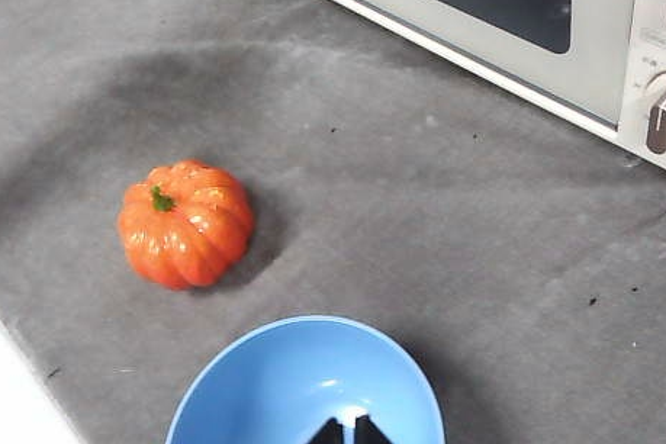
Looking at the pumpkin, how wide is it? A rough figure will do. Approximately 3 in.
